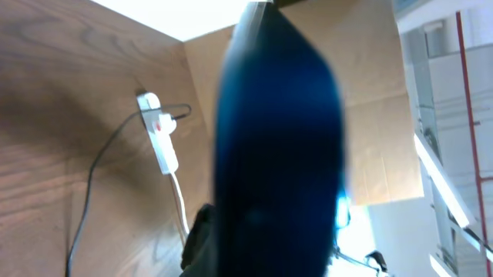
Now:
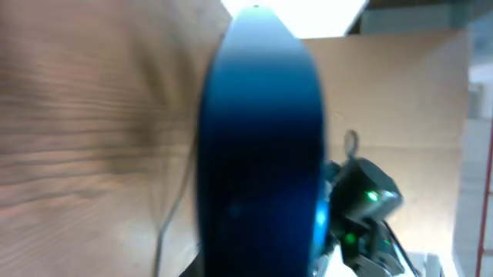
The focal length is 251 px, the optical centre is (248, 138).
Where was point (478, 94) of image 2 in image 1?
[442, 29]
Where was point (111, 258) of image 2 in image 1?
out of view
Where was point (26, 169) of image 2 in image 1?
out of view
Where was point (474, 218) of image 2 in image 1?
[465, 150]
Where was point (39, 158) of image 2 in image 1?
out of view
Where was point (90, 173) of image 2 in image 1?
out of view
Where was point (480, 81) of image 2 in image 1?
[438, 17]
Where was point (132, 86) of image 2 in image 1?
out of view
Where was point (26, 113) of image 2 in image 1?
out of view
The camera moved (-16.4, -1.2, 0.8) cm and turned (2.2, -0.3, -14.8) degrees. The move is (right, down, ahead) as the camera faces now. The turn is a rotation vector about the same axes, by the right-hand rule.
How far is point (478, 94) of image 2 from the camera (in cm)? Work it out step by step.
Same point in image 1: (442, 29)
Lens distortion: small
Without the rotation = (442, 29) rotated by (-2.2, 0.3, 14.8) degrees = (462, 92)
Shift in x = 462 − 478 = -16 px
Pixels from centre = 462 − 248 = 214 px
Depth = (focal length × move right − pixels from centre × move ahead) / shift = (251 × (-16.4) − 214 × 0.8) / (-16) = (-4116.4 − 171.2) / (-16) = -4287.6 / (-16) = 268.0 cm
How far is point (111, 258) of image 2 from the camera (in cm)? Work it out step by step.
Same point in image 1: out of view, so can't triangulate
Estimated depth ≈ 25.4 cm
